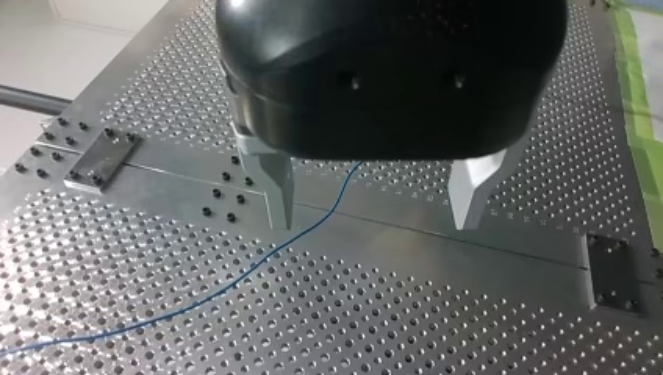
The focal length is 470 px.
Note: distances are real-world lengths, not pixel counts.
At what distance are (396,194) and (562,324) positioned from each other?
9.23 inches

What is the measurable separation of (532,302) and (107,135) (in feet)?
1.83

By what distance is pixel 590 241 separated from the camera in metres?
0.57

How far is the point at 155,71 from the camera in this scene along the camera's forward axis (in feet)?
2.38

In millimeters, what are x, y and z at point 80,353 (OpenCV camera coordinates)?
(-239, 141, 445)

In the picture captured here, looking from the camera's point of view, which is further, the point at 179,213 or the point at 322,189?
the point at 322,189

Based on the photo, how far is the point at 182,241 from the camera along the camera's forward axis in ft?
1.76

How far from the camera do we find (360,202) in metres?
0.59

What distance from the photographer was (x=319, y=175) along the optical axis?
0.61m

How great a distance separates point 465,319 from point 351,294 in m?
0.12

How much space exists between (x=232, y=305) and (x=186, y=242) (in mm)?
96

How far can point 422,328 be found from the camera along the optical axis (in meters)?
0.49

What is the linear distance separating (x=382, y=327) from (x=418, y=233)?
13.1 cm

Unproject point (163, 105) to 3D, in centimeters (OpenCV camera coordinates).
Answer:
(-24.6, -13.8, 67.7)

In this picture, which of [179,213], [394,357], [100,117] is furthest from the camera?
[100,117]

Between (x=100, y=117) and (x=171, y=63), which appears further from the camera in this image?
(x=171, y=63)

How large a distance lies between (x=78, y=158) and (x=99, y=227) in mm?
117

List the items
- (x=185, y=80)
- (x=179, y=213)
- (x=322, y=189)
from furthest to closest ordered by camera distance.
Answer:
1. (x=185, y=80)
2. (x=322, y=189)
3. (x=179, y=213)

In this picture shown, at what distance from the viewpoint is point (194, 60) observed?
0.75 meters

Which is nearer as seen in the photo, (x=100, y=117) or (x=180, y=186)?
(x=180, y=186)

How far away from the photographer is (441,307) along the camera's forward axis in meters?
0.50

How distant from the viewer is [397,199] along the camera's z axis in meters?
0.60

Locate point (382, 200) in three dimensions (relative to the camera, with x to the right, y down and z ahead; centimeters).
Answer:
(5.7, -0.2, 59.3)
